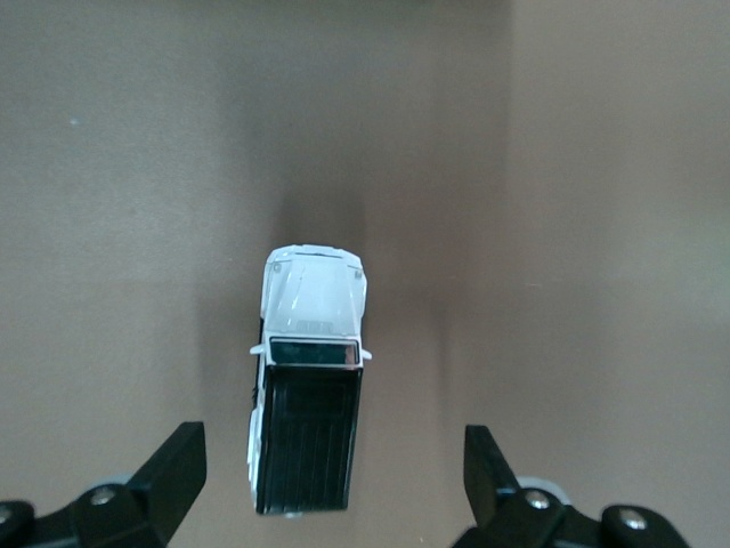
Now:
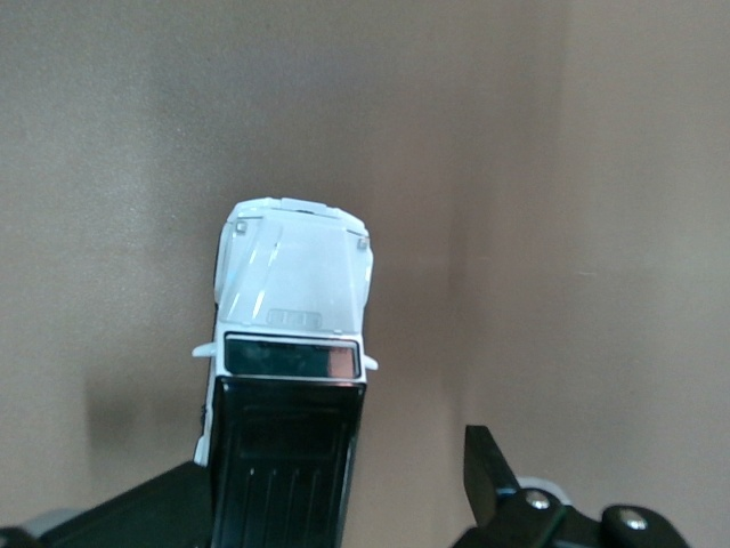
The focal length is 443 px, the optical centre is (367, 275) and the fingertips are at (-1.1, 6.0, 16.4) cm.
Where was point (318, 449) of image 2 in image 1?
[333, 411]
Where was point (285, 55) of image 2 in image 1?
[303, 143]
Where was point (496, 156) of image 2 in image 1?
[458, 203]
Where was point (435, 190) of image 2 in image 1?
[413, 229]
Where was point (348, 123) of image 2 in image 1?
[349, 187]
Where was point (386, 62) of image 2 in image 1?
[374, 143]
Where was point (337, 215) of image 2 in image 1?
[340, 254]
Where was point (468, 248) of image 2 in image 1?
[440, 268]
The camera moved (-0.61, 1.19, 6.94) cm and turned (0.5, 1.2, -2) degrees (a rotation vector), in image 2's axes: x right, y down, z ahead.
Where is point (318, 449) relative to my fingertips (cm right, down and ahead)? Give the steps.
Same point in image 1: (333, 411)
Lens distortion: small
Corrected for the turn = (333, 411) rotated by (-0.5, -1.2, 2) degrees = (319, 414)
Parallax in y = 414 - 449 = -35 px
Pixels from centre = 414 - 275 = 139 px
Depth = (focal length * move down - pixels from centre * move ahead) / parallax = (443 * 1.19 - 139 * 6.94) / (-35) = (527.17 - 964.66) / (-35) = -437.49 / (-35) = 12.5 cm
Right of the camera = (x - centre x) * depth / focal length = (318 - 367) * 12.5 / 443 = -1.4 cm
Down from the camera = (y - centre y) * depth / focal length = (449 - 275) * 12.5 / 443 = 4.9 cm
Offset = (right, down, depth) - fingertips = (-1.4, 4.9, 12.5) - (-1.1, 6.0, 16.4) = (-0.3, -1.1, -3.9) cm
If I closed now, would that point be between the fingertips? maybe
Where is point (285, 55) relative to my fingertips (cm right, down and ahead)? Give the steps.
Same point in image 1: (303, 143)
Lens distortion: small
Corrected for the turn = (303, 143) rotated by (-0.5, -1.2, 2) degrees = (298, 144)
Parallax in y = 144 - 55 = 89 px
Pixels from centre = 144 - 275 = -131 px
Depth = (focal length * move down - pixels from centre * move ahead) / parallax = (443 * 1.19 - (-131) * 6.94) / 89 = (527.17 - (-909.14)) / 89 = 1436.31 / 89 = 16.1 cm
Right of the camera = (x - centre x) * depth / focal length = (285 - 367) * 16.1 / 443 = -3.0 cm
Down from the camera = (y - centre y) * depth / focal length = (55 - 275) * 16.1 / 443 = -8.0 cm
Offset = (right, down, depth) - fingertips = (-3.0, -8.0, 16.1) - (-1.1, 6.0, 16.4) = (-1.9, -14.0, -0.3) cm
If I closed now, would that point be between the fingertips? no
